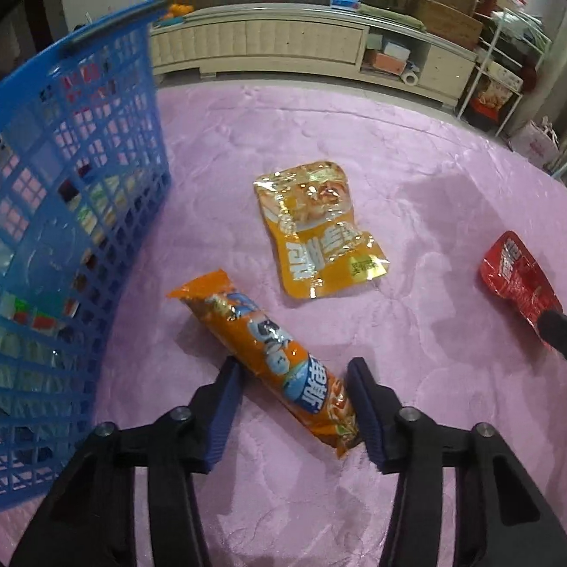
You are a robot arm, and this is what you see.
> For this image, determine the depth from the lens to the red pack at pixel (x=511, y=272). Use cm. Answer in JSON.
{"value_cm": 14.9}
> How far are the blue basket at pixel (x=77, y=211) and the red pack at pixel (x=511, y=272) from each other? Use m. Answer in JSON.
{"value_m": 0.259}
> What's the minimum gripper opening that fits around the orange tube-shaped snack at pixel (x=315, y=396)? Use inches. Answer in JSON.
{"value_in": 0.8}
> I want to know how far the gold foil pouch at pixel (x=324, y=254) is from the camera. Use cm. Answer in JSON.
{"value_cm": 14.5}
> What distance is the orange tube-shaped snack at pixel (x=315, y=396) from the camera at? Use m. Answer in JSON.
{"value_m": 0.099}
